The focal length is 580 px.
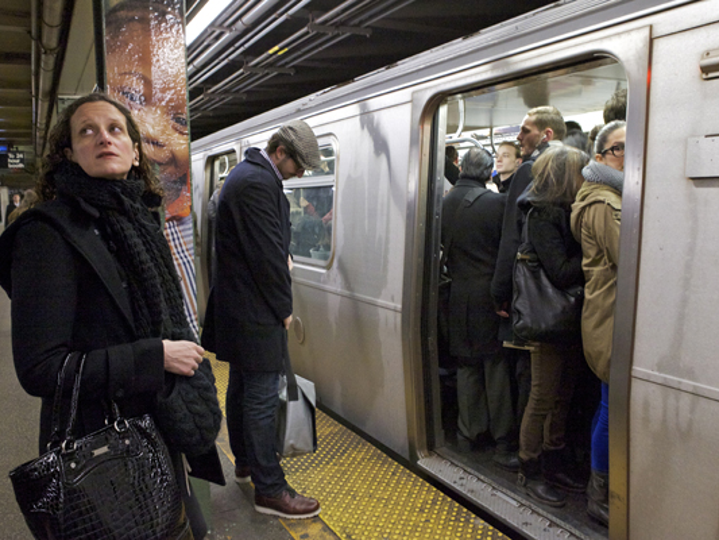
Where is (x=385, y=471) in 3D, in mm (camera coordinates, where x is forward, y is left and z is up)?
(3004, -133, -1048)

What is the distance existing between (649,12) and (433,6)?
2225 millimetres

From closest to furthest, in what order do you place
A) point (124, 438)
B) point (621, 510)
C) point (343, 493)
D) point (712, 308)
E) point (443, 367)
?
point (124, 438)
point (712, 308)
point (621, 510)
point (343, 493)
point (443, 367)

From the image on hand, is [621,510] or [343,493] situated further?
[343,493]

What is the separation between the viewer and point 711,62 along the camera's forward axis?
1661mm

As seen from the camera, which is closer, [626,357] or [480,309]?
[626,357]

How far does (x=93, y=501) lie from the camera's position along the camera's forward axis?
1215 millimetres

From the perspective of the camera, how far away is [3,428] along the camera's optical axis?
3.96 metres

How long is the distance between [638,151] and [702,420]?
2.82 ft

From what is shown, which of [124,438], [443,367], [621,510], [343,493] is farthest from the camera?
[443,367]

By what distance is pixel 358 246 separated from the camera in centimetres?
338

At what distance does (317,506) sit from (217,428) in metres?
1.21

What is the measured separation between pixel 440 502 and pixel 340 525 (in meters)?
0.49

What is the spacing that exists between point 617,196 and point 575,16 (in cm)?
71

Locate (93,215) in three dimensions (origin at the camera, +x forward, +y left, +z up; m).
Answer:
(1.40, 0.64, 0.13)

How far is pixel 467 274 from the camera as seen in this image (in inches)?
124

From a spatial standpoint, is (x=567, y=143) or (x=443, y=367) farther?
(x=443, y=367)

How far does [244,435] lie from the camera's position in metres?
2.67

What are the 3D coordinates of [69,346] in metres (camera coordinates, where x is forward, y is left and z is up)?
(1.34, 0.67, -0.18)

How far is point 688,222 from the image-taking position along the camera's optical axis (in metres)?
1.75

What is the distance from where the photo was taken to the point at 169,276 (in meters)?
1.58

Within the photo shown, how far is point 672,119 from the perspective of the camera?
5.84ft

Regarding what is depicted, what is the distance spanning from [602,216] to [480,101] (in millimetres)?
3227
